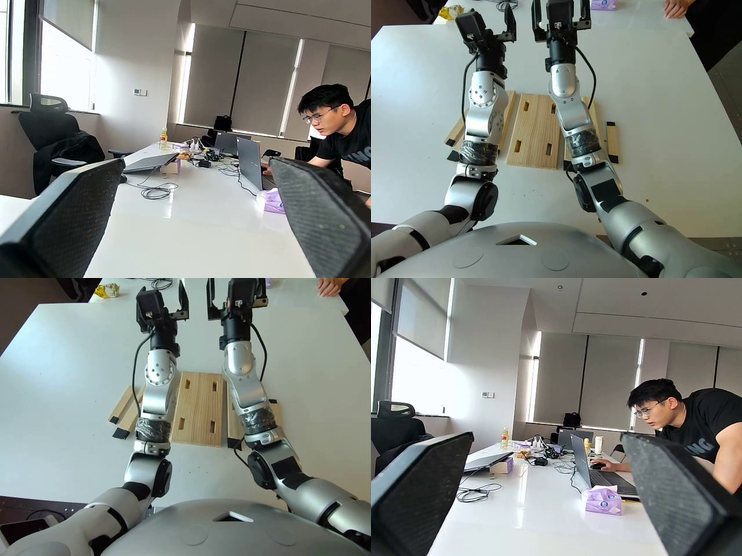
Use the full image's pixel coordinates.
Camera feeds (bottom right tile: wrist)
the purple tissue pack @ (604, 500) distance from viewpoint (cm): 58.6
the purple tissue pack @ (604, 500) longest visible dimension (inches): 5.0
